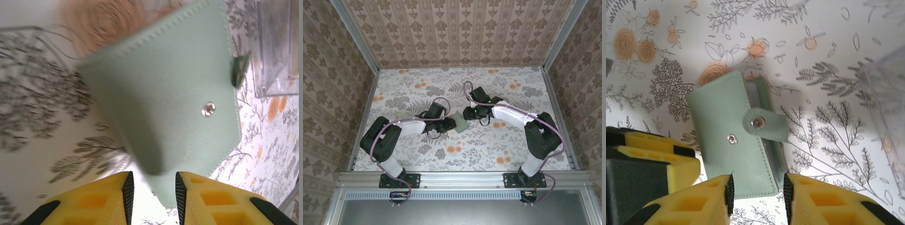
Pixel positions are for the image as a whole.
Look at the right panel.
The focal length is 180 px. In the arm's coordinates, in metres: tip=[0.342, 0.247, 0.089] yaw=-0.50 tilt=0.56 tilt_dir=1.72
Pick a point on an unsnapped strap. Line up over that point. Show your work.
Unsnapped strap: at (767, 123)
Going straight down, the gripper lands at: (788, 150)
Gap right in the picture: about -0.010 m
Gap up in the picture: about 0.026 m
Picture right, in the arm's axes = (cos(yaw), sin(yaw)) = (cos(-0.50), sin(-0.50)) = (0.878, -0.479)
Picture up, in the arm's axes = (-sin(yaw), cos(yaw)) = (0.479, 0.878)
Move = gap right * picture right + gap up * picture up = -0.010 * (0.878, -0.479) + 0.026 * (0.479, 0.878) = (0.004, 0.028) m
New position = tip + move = (0.342, 0.247) + (0.004, 0.028) = (0.346, 0.275) m
Length of the move = sqrt(0.004^2 + 0.028^2) = 0.028 m
Lined up to begin with (within 0.02 m)? 0.028 >= 0.02, so no
